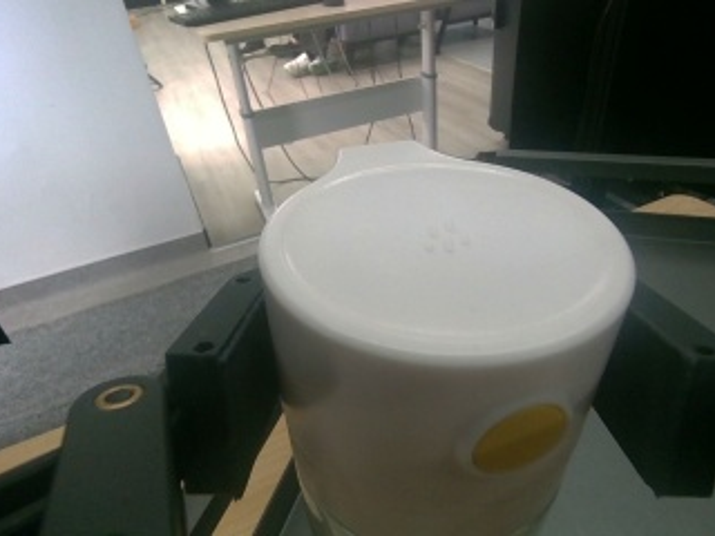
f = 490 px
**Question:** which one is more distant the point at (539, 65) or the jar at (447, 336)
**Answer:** the point at (539, 65)

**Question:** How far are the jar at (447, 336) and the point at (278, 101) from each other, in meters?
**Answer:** 3.012 m

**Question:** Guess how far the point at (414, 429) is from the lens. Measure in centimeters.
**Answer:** 6.6 cm

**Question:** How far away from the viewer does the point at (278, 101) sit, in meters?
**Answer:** 2.870 m

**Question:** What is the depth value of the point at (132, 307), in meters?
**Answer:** 1.629 m

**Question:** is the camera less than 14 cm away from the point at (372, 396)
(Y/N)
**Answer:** Y

